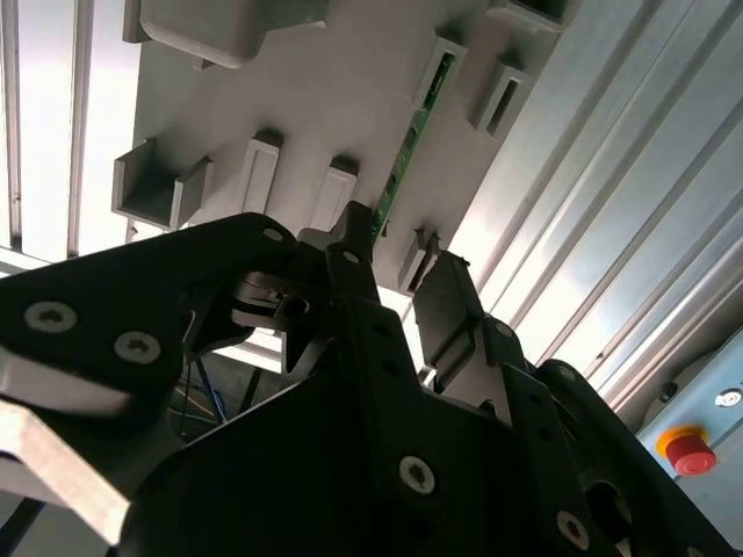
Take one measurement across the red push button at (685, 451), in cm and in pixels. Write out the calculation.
Actual size ≈ 2.9 cm
Edges: (666, 459), (706, 443)
Size in pixels = √((706 - 666)² + (459 - 443)²) = 43 px
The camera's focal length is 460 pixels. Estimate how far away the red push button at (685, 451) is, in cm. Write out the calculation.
Depth = focal length × actual size / size in pixels = 460 × 2.9 / 43 = 31.0 cm
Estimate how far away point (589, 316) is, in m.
0.33
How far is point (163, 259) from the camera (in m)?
0.09
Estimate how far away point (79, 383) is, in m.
0.06
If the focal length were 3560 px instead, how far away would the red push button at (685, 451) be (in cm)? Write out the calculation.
Depth = focal length × actual size / size in pixels = 3560 × 2.9 / 43 = 240.1 cm
